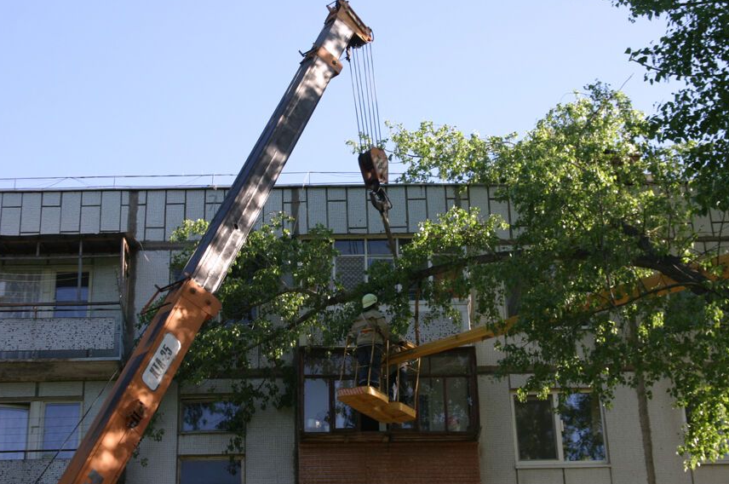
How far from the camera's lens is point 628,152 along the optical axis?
17.0 m

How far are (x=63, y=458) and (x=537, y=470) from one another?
849 centimetres

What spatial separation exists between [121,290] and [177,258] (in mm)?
1305

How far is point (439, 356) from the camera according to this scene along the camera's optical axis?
66.4 feet

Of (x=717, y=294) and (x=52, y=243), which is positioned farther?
(x=52, y=243)

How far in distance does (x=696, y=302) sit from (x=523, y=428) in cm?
678

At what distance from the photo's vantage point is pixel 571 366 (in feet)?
51.9

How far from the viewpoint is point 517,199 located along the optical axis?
1639 cm

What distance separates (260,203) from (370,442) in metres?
6.06

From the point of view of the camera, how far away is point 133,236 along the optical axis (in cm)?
2154

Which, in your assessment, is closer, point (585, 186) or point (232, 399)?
point (585, 186)

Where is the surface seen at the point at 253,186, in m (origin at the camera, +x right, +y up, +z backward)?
(-1.54, 0.77, -15.43)

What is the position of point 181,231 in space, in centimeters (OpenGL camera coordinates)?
(-328, 19, -2001)

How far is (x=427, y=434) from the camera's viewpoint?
19.5 m

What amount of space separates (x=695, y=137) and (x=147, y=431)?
10.6 m

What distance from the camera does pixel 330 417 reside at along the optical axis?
64.6 feet

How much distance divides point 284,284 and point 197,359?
2008 mm

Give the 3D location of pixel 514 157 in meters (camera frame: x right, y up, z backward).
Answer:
(2.38, 1.34, -17.62)

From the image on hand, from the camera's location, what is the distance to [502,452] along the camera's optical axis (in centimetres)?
2026

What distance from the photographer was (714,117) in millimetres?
14561

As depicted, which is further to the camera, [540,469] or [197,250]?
[540,469]
